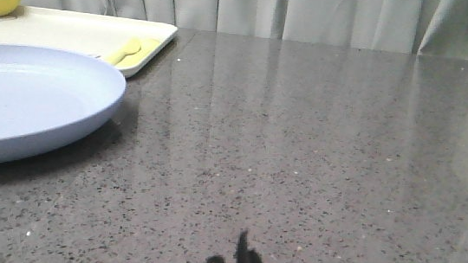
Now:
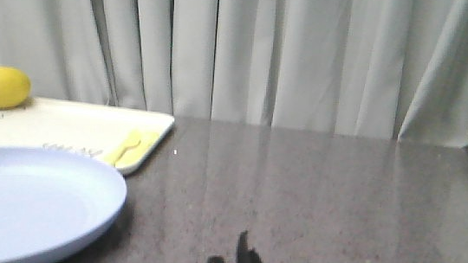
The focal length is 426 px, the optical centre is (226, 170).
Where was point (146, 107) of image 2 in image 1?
[146, 17]
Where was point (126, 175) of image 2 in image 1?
[126, 77]
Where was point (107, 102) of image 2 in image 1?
[105, 12]
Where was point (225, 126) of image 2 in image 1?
[232, 39]
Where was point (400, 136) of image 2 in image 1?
[421, 49]
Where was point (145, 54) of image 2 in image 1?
out of view
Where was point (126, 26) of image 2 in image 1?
out of view
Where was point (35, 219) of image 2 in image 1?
[28, 113]
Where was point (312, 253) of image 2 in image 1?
[328, 151]
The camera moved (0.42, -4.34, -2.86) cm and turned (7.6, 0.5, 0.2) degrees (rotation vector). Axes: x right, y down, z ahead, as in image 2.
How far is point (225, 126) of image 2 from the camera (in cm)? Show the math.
Match in image 1: (232, 39)
Lens distortion: small
With the camera's turn undone = (232, 39) rotated by (-7.6, -0.5, -0.2) degrees = (228, 99)
Disparity in y = 99 - 126 = -27 px
Pixels from centre = 99 - 170 = -71 px
Depth = (focal length · move down - pixels from centre · move ahead) / disparity = (426 · (-4.34) - (-71) · (-2.86)) / (-27) = (-1848.84 - 203.06) / (-27) = -2051.9 / (-27) = 76.0 cm
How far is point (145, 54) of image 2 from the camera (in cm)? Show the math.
Match in image 1: out of view, so can't triangulate
Depth ≈ 75.6 cm
